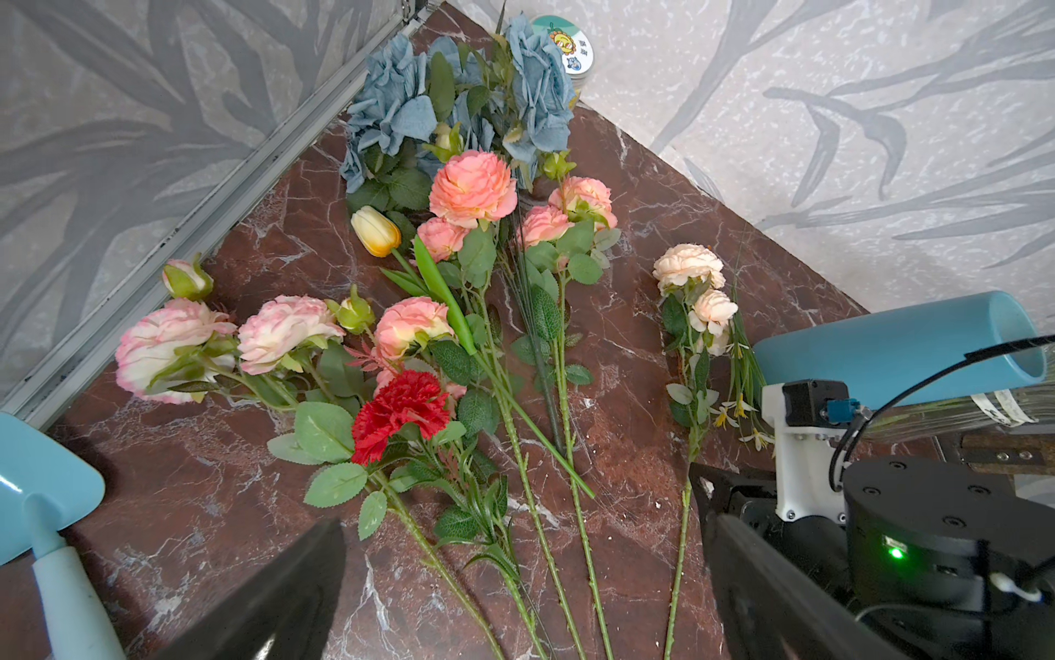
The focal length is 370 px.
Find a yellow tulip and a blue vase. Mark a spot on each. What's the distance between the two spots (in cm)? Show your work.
Yellow tulip: at (375, 230), depth ≈ 32.9 cm
Blue vase: at (881, 351), depth ≈ 34.3 cm
Difference across the image ≈ 47.7 cm
Depth difference = 34.3 - 32.9 = 1.4 cm
Distance = √(difference across the image² + depth difference²) = √(47.7² + 1.4²) = 47.7 cm
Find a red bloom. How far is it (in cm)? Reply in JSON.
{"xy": [412, 400], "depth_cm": 25.0}
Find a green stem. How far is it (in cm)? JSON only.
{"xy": [379, 477], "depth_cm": 27.6}
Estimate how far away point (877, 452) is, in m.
0.520
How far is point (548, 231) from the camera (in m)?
0.378
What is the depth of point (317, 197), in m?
0.362
